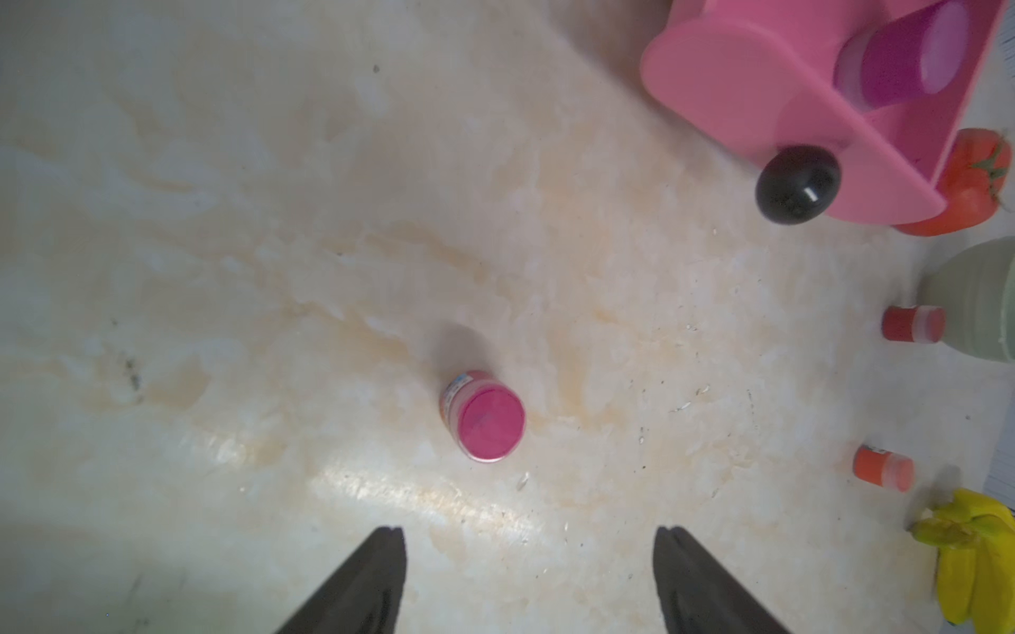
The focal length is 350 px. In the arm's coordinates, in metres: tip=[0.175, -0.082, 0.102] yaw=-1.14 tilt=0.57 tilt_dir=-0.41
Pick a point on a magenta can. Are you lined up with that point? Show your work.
Magenta can: at (481, 406)
Spot straight below the gripper: (457, 447)
Error right in the picture ≈ 0.011 m
Error up in the picture ≈ 0.015 m
Picture right, in the arm's axes = (cos(yaw), sin(yaw)) = (cos(-1.14), sin(-1.14)) = (0.418, -0.909)
Picture up, in the arm's axes = (-sin(yaw), cos(yaw)) = (0.909, 0.418)
Move = error right · picture right + error up · picture up = 0.011 · (0.418, -0.909) + 0.015 · (0.909, 0.418) = (0.018, -0.004) m
Target = tip + move = (0.175, -0.082) + (0.018, -0.004) = (0.193, -0.086) m
Distance to move = √(0.018² + (-0.004)²) = 0.018 m
Lined up (within 0.02 m)? 0.018 < 0.02, so yes
